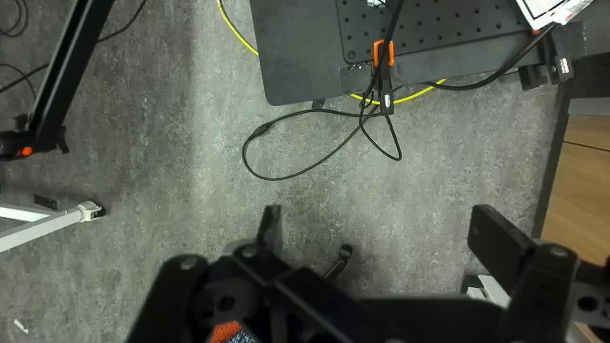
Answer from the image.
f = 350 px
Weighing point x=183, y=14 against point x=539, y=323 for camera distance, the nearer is point x=539, y=323.
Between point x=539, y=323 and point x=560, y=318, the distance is 0.3 inches.
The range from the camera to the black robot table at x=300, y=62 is 22.3 inches.
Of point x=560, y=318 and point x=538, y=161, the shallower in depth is point x=560, y=318.
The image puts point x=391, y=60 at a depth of 20.3 inches.
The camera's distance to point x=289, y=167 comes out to 57.6 inches.
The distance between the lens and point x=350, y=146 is 54.2 inches.
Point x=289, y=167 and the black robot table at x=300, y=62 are 35.9 inches apart.
